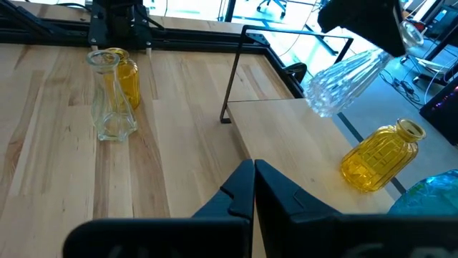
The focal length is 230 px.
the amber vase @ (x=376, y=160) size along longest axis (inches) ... 5
